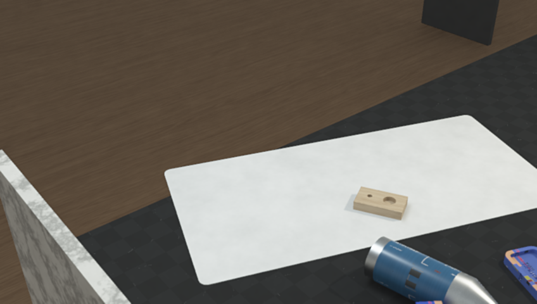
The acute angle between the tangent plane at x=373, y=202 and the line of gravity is 89 deg.
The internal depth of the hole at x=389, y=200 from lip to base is 0.009 m.
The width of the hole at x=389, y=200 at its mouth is 0.022 m.
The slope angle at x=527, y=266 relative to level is 0 deg.
